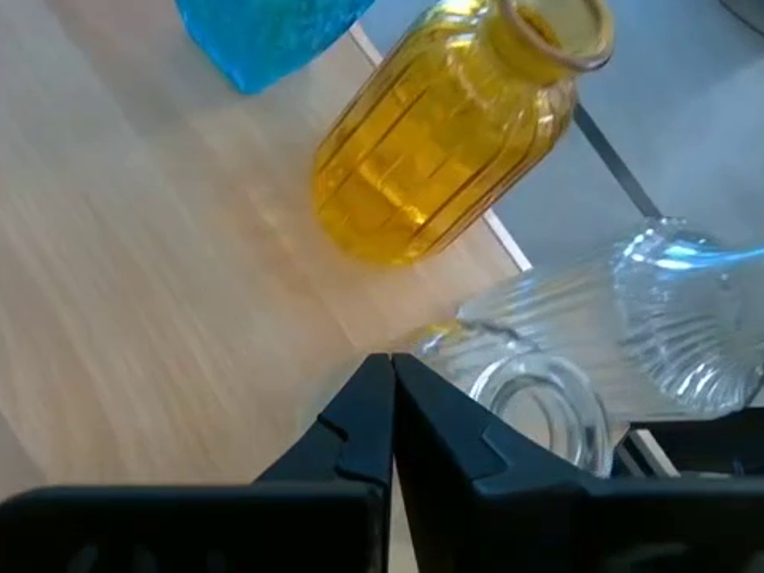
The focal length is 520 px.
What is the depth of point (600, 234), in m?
1.503
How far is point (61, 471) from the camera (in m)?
0.160
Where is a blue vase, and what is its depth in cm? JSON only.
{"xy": [261, 37], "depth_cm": 17.6}
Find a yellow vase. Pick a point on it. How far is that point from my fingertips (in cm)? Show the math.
Where the fingertips would meet: at (397, 374), depth ≈ 10.9 cm
Yellow vase: at (456, 118), depth ≈ 14.1 cm
Forward = object depth - fingertip depth = 14.1 - 10.9 = 3.2 cm
Right of the fingertips ≈ 1.9 cm
Down from the fingertips ≈ -6.5 cm
Distance = √(forward² + right² + down²) = √(3.2² + 1.9² + (-6.5)²) = 7.5 cm
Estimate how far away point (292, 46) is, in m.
0.185
